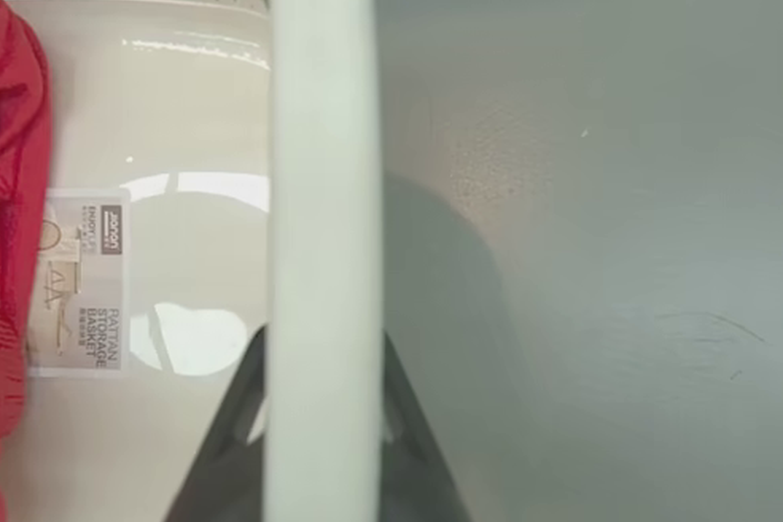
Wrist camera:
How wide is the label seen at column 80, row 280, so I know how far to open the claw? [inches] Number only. 1.0
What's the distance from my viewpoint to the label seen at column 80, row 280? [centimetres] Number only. 24.4
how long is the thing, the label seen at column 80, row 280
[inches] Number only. 2.2
